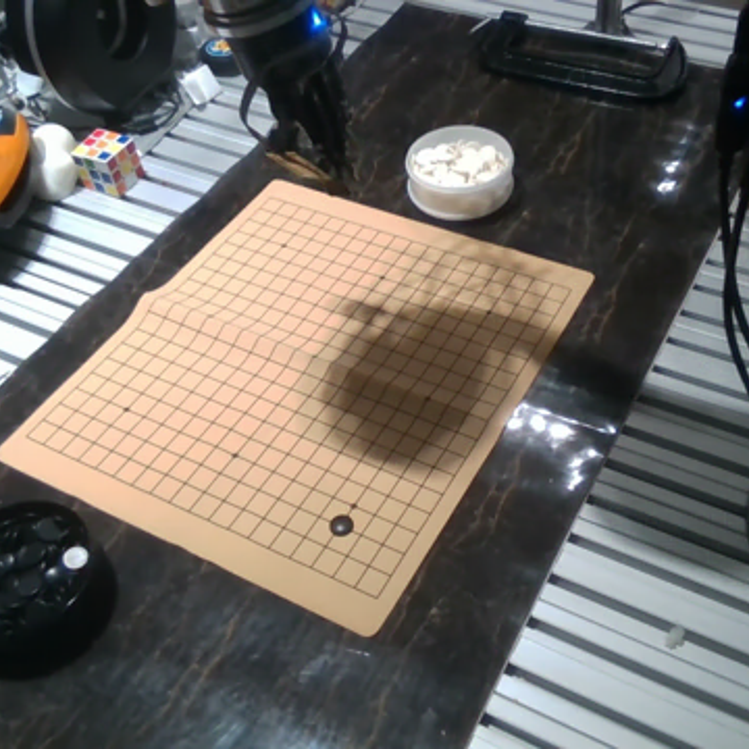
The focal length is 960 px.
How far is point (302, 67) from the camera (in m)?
0.725
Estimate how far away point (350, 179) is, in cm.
84.9
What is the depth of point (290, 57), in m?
0.715
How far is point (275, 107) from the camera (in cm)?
74.8
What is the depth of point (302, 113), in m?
0.758
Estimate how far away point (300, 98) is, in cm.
75.5
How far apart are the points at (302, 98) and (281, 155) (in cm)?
4.8
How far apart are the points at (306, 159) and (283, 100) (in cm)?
4.9
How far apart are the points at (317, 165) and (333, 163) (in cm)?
3.1
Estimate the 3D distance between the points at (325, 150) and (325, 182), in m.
0.034
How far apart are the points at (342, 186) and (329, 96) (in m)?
0.078
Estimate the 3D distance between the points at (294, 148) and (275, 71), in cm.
5.8
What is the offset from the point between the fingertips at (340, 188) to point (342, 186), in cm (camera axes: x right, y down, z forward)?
0.4, 0.2, -1.9
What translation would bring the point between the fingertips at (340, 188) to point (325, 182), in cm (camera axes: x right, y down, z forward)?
-0.9, 0.0, -2.8
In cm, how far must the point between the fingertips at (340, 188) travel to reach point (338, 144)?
4.2
